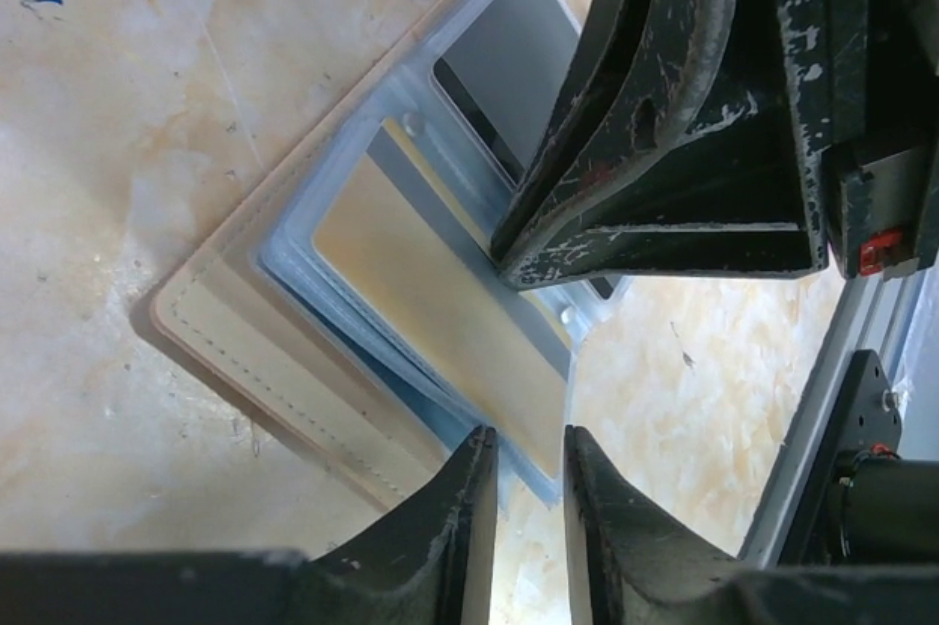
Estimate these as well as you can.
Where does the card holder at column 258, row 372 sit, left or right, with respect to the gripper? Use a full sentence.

Aligning the TCP with the card holder at column 258, row 372 requires a shift to the left.

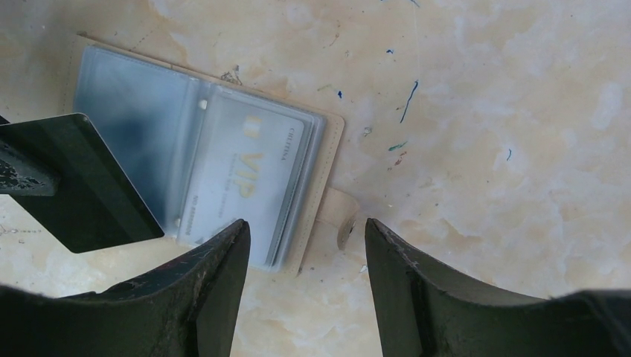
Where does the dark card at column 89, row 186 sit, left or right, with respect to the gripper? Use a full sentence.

Aligning the TCP with the dark card at column 89, row 186 requires a shift to the left.

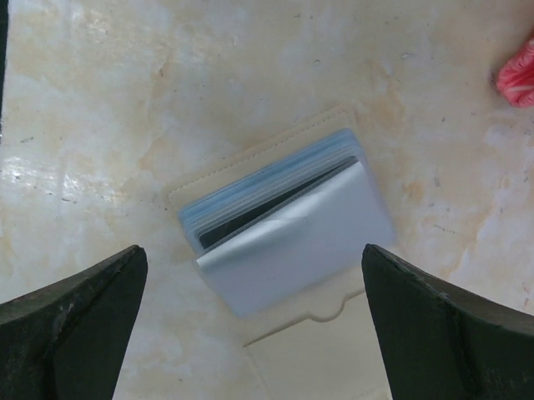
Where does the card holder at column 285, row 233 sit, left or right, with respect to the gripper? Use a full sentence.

Aligning the TCP with the card holder at column 285, row 233 requires a shift to the right.

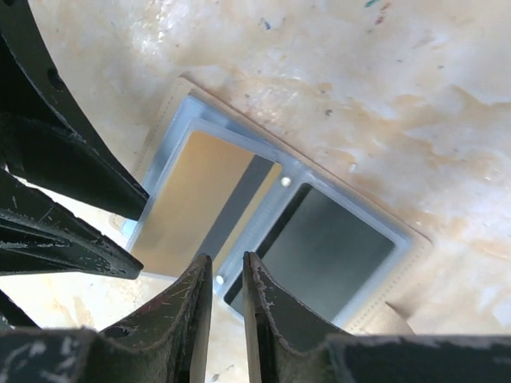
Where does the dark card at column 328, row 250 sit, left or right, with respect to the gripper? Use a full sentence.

Aligning the TCP with the dark card at column 328, row 250 requires a shift to the right.

